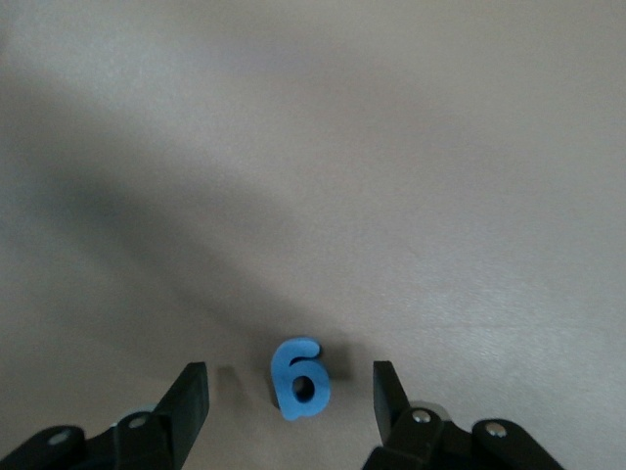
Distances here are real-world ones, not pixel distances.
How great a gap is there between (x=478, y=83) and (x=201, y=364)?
0.180 m

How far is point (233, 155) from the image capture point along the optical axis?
0.181 metres

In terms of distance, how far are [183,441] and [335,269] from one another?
9.1cm

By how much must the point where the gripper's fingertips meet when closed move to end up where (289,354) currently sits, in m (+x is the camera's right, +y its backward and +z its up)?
(-0.001, -0.003, 0.008)

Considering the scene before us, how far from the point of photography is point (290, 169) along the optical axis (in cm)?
18.1

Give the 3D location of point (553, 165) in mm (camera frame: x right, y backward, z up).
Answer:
(114, -180, 34)

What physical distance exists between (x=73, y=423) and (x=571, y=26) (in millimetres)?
304

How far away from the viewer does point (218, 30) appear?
18.6 centimetres

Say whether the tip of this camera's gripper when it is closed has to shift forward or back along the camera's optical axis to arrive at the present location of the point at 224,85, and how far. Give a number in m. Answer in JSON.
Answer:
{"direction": "forward", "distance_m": 0.020}

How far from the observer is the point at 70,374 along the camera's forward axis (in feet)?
0.573

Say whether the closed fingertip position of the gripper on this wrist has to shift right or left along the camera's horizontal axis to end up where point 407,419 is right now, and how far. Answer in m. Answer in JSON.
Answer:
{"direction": "right", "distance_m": 0.038}

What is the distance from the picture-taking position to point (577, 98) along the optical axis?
0.182 metres

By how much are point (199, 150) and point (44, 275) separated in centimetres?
9.4

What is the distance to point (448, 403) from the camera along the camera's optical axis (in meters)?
0.173

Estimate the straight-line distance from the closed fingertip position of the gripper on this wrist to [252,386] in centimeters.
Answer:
2.2

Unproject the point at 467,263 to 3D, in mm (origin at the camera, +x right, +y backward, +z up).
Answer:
(71, -177, -13)

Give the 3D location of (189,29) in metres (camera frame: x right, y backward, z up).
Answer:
(-0.062, -0.186, 0.102)

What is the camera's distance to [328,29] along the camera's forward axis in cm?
18.5

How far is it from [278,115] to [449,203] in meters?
0.092

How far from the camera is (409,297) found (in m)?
0.176

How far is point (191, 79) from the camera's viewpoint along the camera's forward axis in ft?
0.604

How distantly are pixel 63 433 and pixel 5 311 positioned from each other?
109 millimetres
